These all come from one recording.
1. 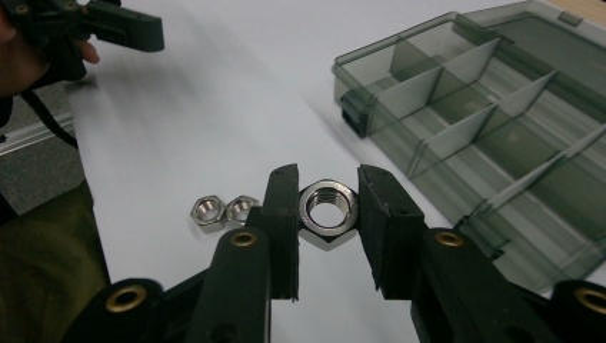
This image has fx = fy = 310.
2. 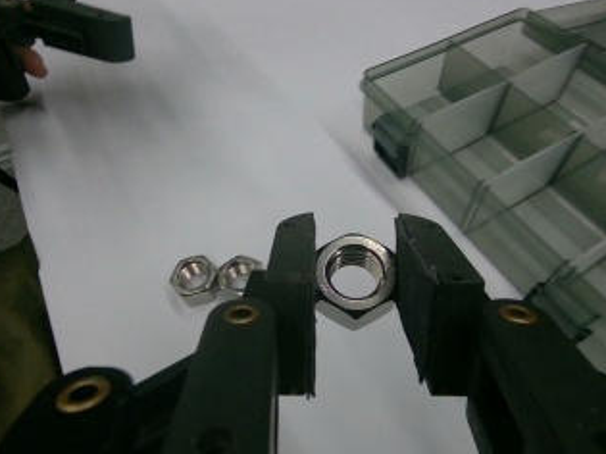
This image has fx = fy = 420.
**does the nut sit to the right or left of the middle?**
left

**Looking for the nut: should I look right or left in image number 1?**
left

